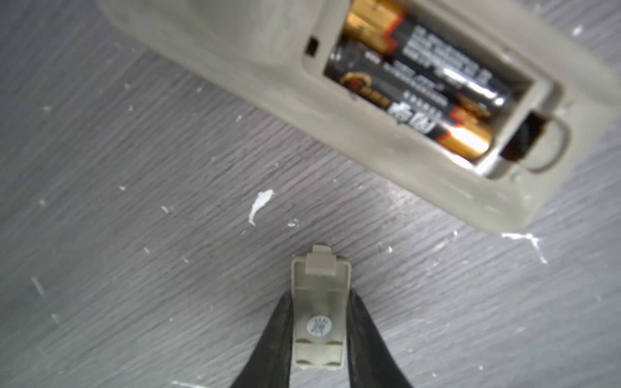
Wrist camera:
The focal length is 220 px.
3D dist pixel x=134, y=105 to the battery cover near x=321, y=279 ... 0.091 meters.
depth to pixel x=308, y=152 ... 0.078 meters.
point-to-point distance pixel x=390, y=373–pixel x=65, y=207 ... 0.131 meters.
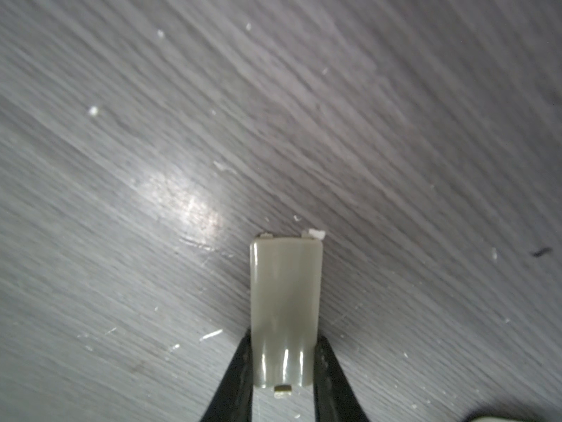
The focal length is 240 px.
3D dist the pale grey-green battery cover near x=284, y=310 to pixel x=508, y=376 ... 0.104 meters.
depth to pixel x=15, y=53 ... 0.062 meters.
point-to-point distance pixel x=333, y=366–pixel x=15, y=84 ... 0.118 meters.
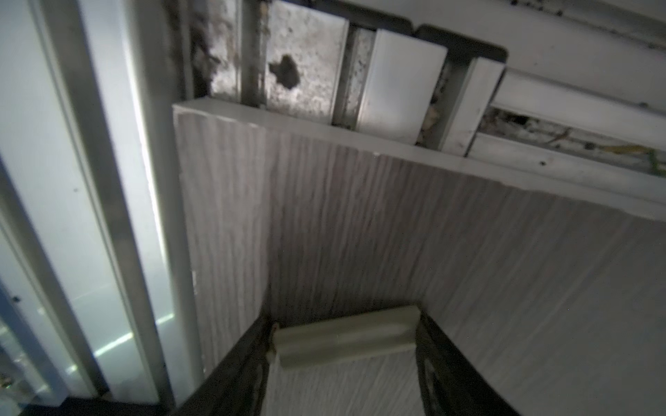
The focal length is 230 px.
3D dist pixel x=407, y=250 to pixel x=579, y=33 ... 0.079 meters.
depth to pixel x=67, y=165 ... 0.063 meters.
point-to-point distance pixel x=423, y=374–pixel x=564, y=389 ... 0.093 meters.
